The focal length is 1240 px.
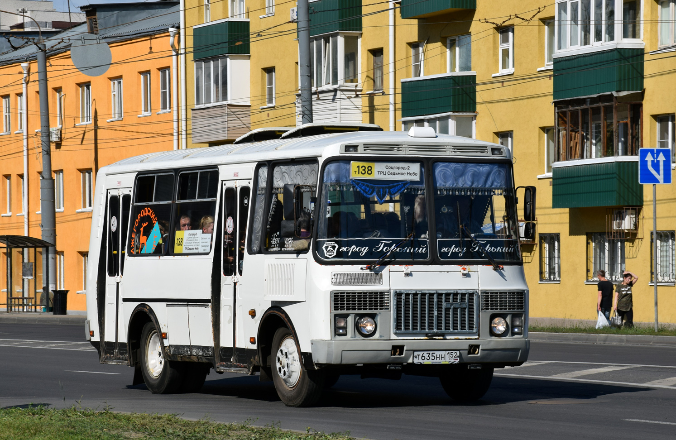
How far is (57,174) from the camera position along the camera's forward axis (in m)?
56.8

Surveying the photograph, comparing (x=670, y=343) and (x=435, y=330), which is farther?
(x=670, y=343)

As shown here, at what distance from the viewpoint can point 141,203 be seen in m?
15.6

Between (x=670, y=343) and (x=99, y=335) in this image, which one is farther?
(x=670, y=343)

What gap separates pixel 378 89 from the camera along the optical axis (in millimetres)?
41125

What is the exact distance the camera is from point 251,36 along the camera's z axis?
46688mm

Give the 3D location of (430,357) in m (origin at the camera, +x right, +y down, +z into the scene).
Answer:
(0.93, 1.38, 12.38)

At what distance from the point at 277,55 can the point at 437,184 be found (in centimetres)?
3326

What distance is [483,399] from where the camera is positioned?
44.9 ft

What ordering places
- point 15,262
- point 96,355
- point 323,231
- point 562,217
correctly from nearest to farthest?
point 323,231
point 96,355
point 562,217
point 15,262

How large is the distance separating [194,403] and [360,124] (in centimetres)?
390

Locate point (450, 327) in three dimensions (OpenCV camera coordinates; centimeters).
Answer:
(114, 109, 1252)

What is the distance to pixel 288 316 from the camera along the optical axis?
501 inches

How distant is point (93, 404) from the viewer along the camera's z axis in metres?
13.4

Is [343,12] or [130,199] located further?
[343,12]

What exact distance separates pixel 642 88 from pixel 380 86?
11.2 metres

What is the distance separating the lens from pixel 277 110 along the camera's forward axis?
45.3 m

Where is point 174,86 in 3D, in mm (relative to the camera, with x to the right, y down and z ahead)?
(-6591, -5377, 49844)

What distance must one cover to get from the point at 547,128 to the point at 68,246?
87.6 ft

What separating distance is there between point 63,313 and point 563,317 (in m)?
19.3

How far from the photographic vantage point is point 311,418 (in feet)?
38.7

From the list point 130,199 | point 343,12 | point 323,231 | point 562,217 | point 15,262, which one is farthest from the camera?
point 15,262

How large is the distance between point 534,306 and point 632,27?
8.52 m
